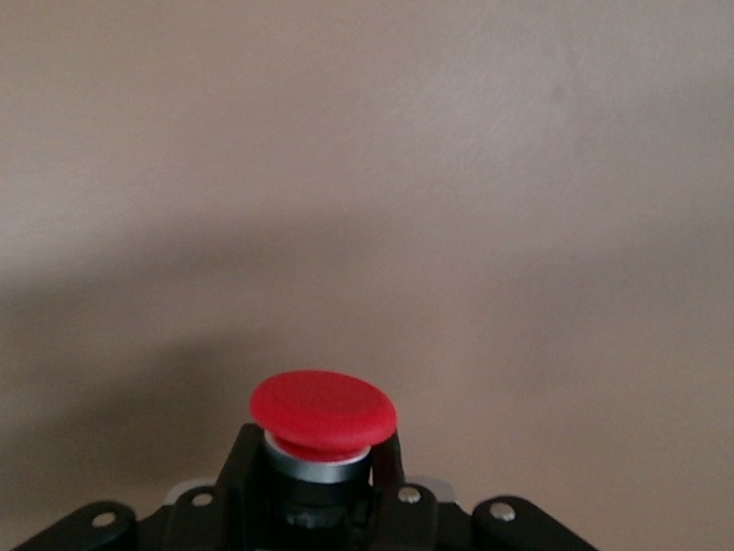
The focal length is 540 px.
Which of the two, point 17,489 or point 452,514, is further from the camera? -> Point 17,489.
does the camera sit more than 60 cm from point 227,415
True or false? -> False.
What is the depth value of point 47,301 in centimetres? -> About 30.2 cm.
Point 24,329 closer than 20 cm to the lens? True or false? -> False.
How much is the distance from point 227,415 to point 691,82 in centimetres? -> About 32.1 cm.
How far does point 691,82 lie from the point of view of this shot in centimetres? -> About 29.1 cm.
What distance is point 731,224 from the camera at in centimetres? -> About 30.5 cm.
